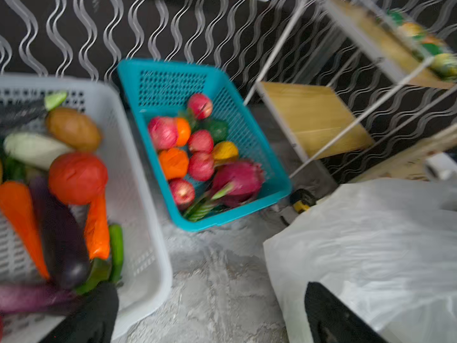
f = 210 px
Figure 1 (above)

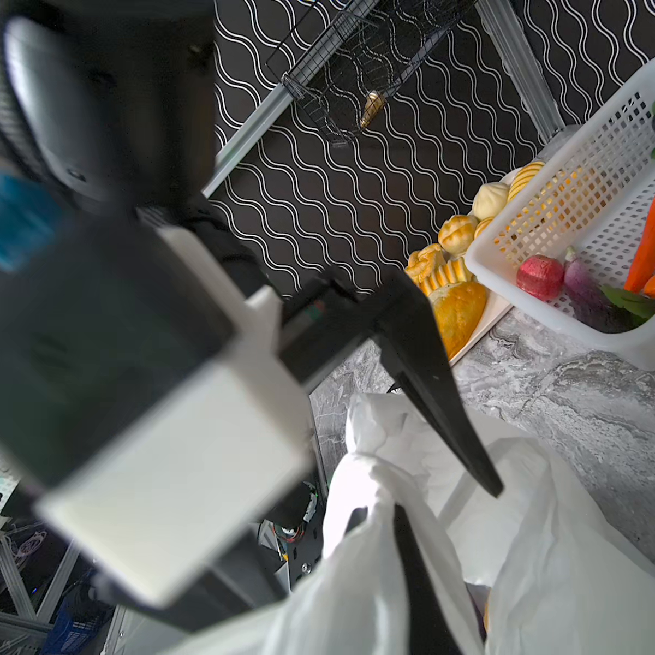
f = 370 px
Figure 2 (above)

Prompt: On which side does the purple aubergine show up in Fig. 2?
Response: Right

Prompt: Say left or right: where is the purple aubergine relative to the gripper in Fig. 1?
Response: Left

